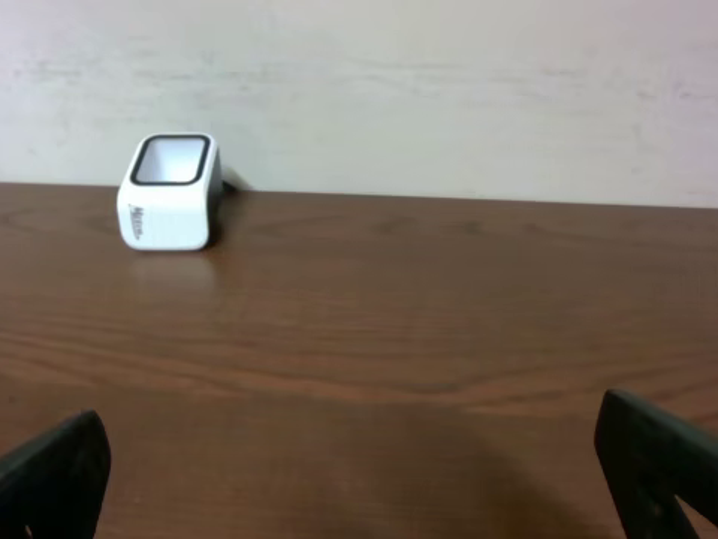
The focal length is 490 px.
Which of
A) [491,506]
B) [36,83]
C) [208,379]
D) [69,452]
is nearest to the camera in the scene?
[69,452]

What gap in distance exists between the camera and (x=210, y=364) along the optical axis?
0.345 m

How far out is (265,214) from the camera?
553mm

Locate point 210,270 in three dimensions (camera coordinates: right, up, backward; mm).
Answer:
(-140, -1, -451)

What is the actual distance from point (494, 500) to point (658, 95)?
0.478 meters

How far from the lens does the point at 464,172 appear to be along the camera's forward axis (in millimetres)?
582

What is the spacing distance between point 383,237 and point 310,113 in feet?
0.570

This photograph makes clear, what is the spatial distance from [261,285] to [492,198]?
0.317 meters

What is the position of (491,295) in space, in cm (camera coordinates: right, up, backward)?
(11.3, -2.2, -42.2)

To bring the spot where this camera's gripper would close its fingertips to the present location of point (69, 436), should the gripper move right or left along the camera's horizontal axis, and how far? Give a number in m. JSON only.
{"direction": "left", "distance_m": 0.046}

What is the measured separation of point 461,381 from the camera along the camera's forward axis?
335 millimetres

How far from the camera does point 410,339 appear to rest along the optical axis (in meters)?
0.371

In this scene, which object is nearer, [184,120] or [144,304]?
[144,304]

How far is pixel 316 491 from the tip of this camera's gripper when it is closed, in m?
0.189

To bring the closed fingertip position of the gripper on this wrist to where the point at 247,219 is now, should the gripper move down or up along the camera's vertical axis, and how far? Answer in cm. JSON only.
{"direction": "up", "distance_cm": 9.1}

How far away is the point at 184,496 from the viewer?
257mm

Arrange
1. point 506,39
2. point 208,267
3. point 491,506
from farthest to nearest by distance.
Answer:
point 506,39 > point 208,267 > point 491,506

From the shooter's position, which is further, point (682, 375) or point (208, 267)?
point (208, 267)

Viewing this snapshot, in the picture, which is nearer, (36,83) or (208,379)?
(208,379)

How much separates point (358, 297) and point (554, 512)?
8.56 inches

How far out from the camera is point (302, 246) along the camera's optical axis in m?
0.493

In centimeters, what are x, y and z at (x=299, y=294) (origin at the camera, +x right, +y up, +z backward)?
(-5.1, -2.1, -42.0)

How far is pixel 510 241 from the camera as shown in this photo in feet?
1.659

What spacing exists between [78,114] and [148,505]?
50.2 cm

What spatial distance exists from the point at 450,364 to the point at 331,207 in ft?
0.920

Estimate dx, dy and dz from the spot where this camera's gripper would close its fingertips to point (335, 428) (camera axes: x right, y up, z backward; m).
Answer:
(-0.010, -0.063, -0.204)

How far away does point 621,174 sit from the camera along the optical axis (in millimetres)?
573
